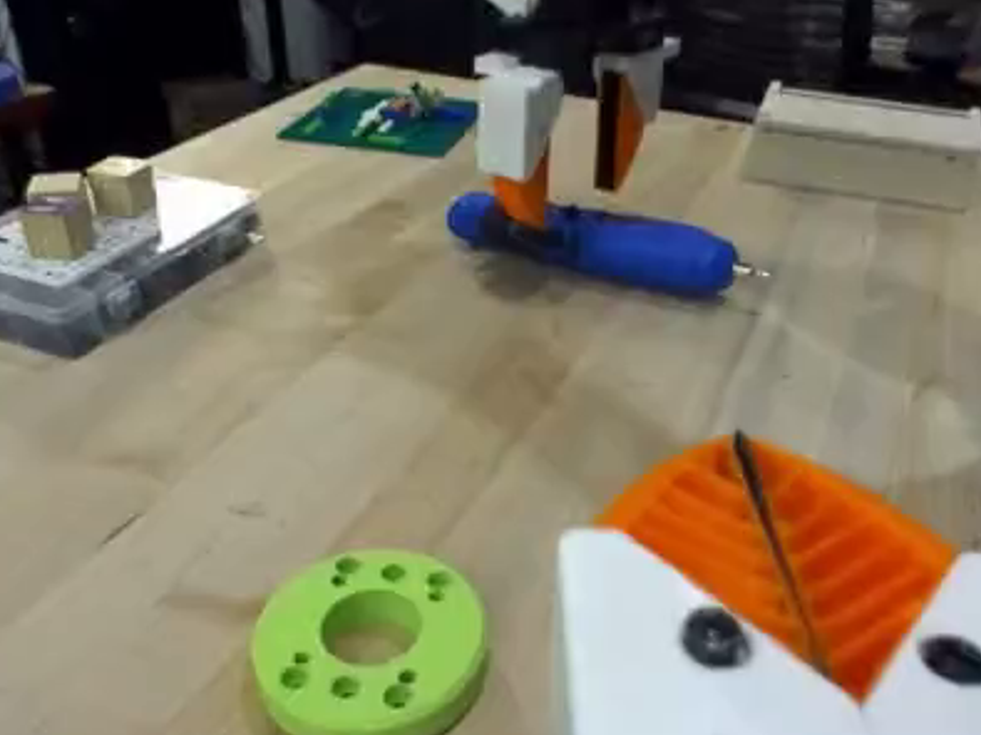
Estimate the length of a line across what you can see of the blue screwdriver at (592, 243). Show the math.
Actual size ≈ 23.3 cm
Edges: (448, 217), (765, 275)
Apparent size = √((765 − 448)² + (275 − 217)²) = 322 px
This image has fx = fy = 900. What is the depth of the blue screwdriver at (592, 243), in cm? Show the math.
Depth = focal length × actual size ÷ apparent size = 900 × 23.3 ÷ 322 = 65.1 cm
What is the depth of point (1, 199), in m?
2.479
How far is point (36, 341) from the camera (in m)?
0.538
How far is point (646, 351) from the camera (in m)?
0.557
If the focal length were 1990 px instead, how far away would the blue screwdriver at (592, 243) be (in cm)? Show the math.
Depth = focal length × actual size ÷ apparent size = 1990 × 23.3 ÷ 322 = 144.0 cm
